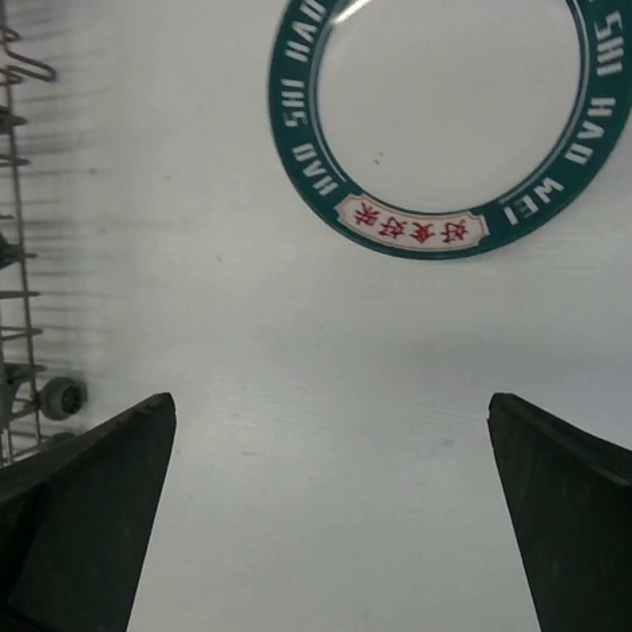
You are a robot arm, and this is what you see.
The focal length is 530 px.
Could you tell me how far apart the small wheel at [63, 397] and the plate at [450, 94] really are? Answer: 36.3 cm
How wide is the small wheel from the gripper's point of view? Answer: 3.6 cm
